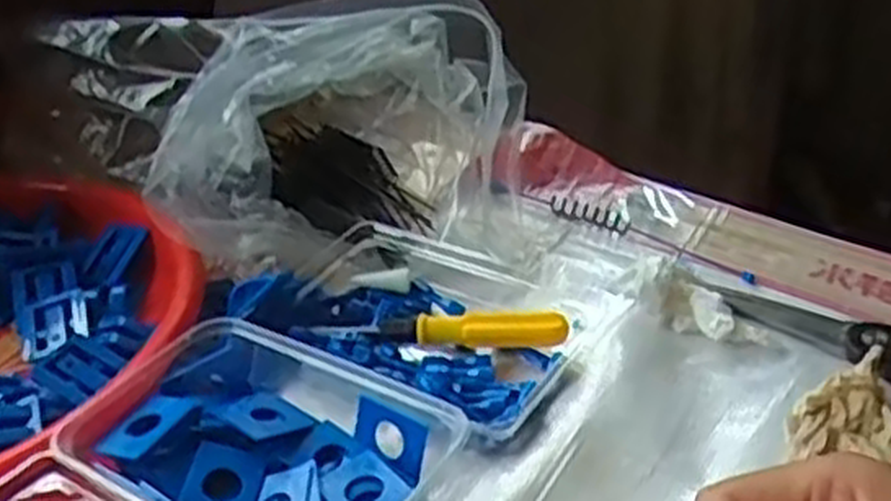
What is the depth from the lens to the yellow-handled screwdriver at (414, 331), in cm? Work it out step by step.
Opposite edges: (293, 329), (570, 329)
Physical size across the view ≈ 15.1 cm
Size in the image = 570 - 293 = 277 px
Focal length ≈ 1000 px
Distance = focal length * physical size / size in the image = 1000 * 15.1 / 277 = 54.5 cm
